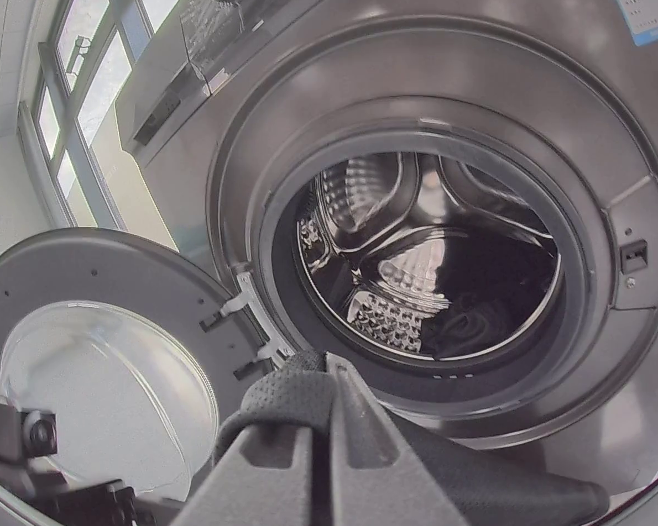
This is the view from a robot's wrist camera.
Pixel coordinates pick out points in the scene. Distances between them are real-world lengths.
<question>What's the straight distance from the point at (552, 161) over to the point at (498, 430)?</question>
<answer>30.2 cm.</answer>
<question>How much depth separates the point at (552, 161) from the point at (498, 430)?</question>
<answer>14.5 cm.</answer>
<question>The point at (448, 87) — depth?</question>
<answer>15.3 cm.</answer>
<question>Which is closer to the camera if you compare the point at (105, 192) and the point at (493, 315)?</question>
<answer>The point at (493, 315).</answer>
